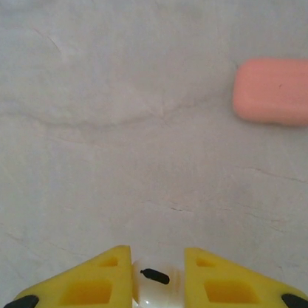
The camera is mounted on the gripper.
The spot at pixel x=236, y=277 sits 0.070 m from the camera.
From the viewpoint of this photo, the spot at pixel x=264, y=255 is 0.199 m away.
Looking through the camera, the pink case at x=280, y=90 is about 0.190 m away.
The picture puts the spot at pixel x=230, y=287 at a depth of 0.070 m.
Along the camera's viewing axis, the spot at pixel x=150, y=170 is 0.229 m out.
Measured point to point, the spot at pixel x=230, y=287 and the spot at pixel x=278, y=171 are 0.151 m apart.
